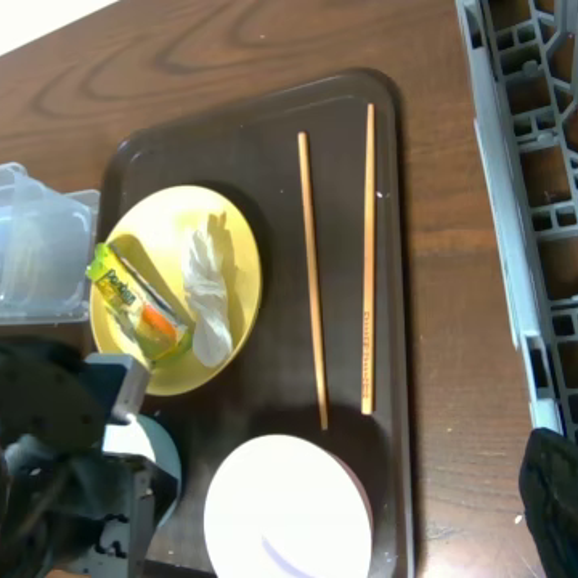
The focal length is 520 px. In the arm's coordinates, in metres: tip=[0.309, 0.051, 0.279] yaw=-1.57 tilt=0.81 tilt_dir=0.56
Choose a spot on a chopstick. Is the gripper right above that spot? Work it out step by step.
Chopstick: pixel (302, 135)
Spot straight below the gripper: (472, 431)
Error right in the image ≈ -0.112 m
Error up in the image ≈ 0.236 m
Image right, in the arm's axes = (cos(yaw), sin(yaw)) = (cos(-1.57), sin(-1.57)) = (0.001, -1.000)
Image up, in the arm's axes = (-sin(yaw), cos(yaw)) = (1.000, 0.001)
Move = error right × image right + error up × image up = -0.112 × (0.001, -1.000) + 0.236 × (1.000, 0.001) = (0.236, 0.112) m
Goal = tip + move = (0.309, 0.051) + (0.236, 0.112) = (0.545, 0.163) m
Distance to move = √(0.236² + 0.112²) = 0.261 m
Lined up (within 0.02 m)? 0.261 ≥ 0.02, so no
